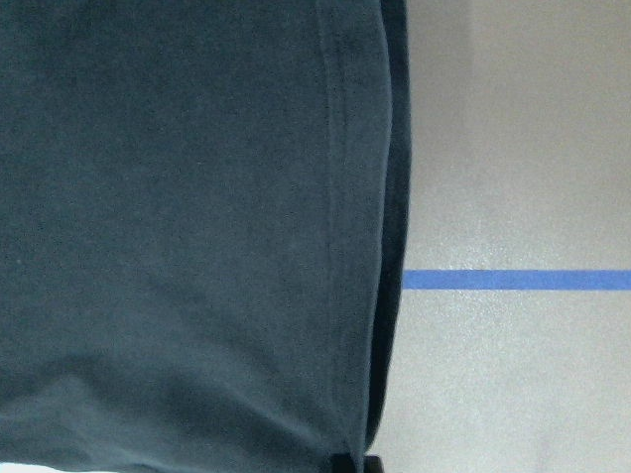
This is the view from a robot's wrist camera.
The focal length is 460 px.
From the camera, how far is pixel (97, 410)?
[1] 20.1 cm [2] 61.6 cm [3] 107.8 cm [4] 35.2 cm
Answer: 1
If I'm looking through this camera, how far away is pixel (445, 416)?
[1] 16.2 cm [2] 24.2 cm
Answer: 2
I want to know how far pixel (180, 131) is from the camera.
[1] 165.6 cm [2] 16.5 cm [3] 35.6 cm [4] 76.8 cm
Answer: 2
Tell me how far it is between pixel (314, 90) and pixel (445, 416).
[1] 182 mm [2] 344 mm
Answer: 1
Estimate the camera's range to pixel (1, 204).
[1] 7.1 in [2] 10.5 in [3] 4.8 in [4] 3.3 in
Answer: 1
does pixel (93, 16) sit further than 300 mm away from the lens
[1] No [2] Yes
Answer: 1
